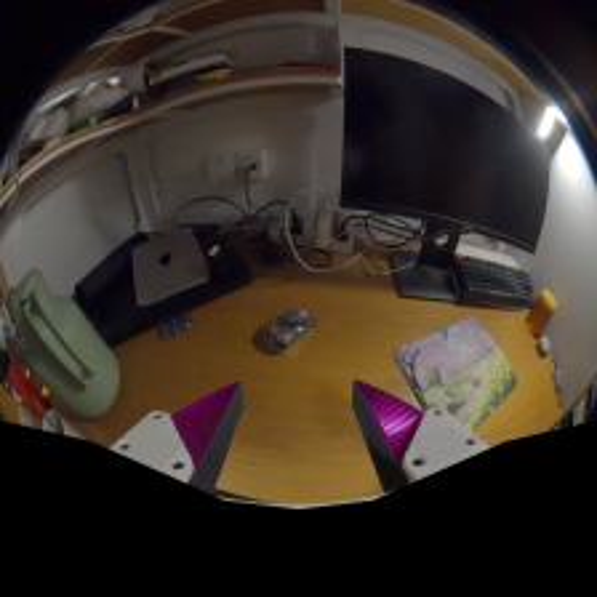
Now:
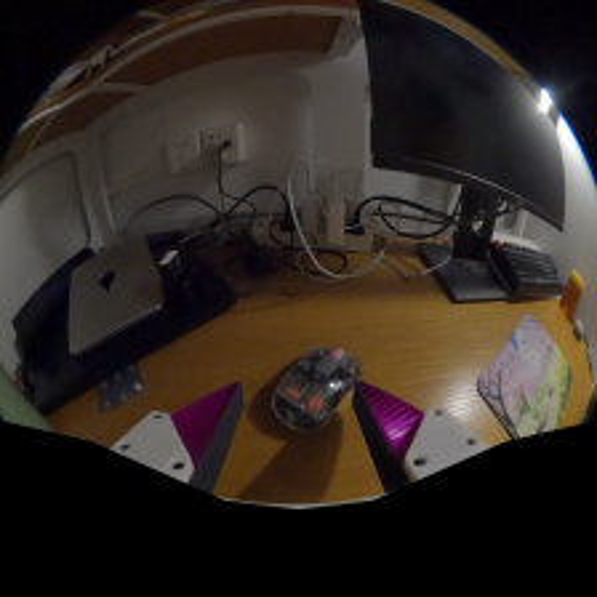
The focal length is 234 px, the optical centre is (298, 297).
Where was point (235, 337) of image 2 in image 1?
[250, 301]
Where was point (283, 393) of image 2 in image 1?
[270, 329]
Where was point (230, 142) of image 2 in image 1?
[256, 165]
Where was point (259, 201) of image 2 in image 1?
[275, 210]
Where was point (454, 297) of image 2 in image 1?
[401, 292]
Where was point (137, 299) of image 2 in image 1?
[190, 274]
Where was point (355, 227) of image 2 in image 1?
[341, 235]
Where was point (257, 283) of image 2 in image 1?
[267, 269]
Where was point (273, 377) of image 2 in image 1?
[267, 323]
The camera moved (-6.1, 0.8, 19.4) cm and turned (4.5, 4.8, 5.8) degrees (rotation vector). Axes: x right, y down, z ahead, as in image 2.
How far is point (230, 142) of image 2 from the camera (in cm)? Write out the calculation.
Match in image 1: (256, 165)
Lens distortion: too large to triangulate
Depth by eye: about 37.2 cm
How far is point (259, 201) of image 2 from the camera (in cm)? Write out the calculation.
Match in image 1: (275, 210)
Lens distortion: too large to triangulate
Depth by eye: about 48.1 cm
